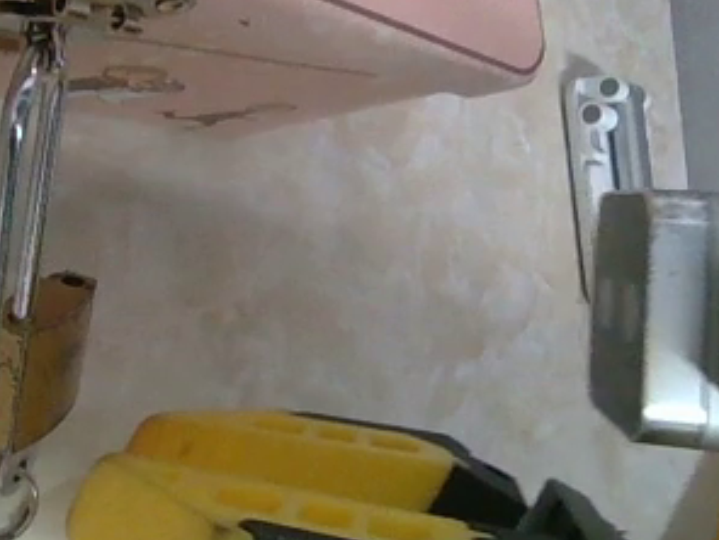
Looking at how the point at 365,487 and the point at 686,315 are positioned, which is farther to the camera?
the point at 365,487

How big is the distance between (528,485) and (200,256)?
0.648ft

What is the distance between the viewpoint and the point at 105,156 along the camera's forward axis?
0.726ft

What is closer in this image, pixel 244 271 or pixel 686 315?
pixel 686 315

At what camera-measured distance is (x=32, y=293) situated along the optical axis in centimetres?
17.4

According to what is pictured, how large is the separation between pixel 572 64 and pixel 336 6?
1.158ft

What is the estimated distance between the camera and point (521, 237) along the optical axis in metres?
0.410

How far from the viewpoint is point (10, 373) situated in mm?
173

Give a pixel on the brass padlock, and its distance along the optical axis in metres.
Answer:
[37, 363], 0.177 metres

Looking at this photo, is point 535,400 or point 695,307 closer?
point 695,307

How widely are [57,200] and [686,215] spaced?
5.09 inches

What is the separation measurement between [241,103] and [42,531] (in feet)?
0.331

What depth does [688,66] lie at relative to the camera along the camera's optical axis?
70.8 centimetres

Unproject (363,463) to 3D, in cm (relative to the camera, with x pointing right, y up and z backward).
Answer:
(0.0, -3.6, -19.0)

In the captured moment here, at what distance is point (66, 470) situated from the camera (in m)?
0.206

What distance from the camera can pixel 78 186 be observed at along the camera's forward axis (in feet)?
0.700

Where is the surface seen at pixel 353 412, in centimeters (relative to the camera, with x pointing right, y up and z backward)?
(-0.3, -4.2, -29.8)

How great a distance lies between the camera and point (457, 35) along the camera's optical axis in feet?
0.592
